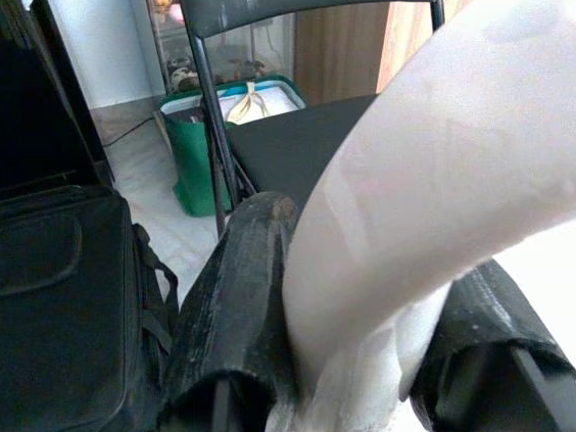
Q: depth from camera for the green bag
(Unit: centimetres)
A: 100.2 cm
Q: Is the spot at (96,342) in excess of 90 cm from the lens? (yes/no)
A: no
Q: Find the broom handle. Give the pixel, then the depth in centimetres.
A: not in view
